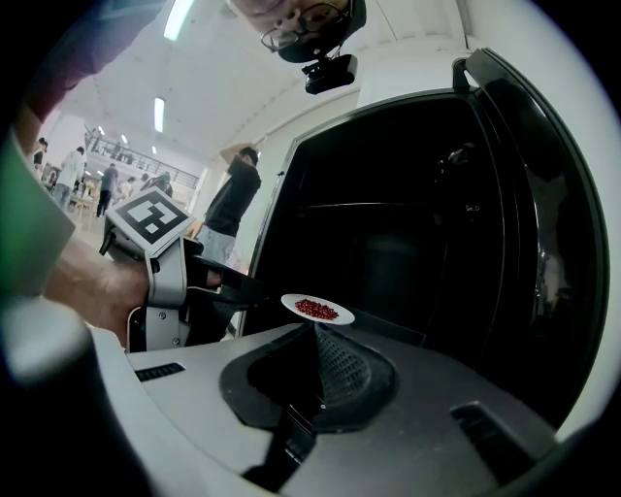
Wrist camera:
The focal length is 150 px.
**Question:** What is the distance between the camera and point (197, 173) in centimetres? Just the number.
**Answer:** 330

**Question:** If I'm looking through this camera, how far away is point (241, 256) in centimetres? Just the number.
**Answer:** 157

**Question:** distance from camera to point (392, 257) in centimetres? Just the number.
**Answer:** 46

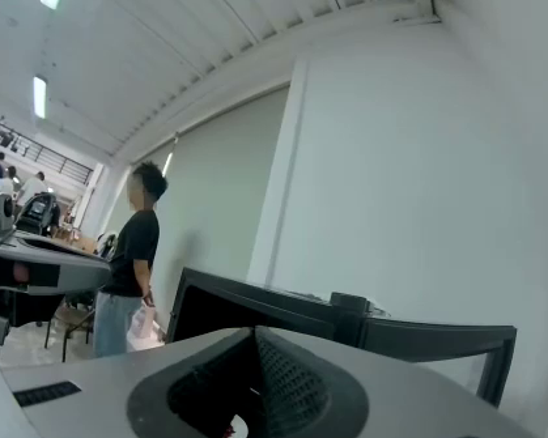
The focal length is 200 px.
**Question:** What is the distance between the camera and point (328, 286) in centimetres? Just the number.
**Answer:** 64

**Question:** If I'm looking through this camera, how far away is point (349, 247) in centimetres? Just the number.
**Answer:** 66

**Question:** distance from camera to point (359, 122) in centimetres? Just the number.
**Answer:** 87

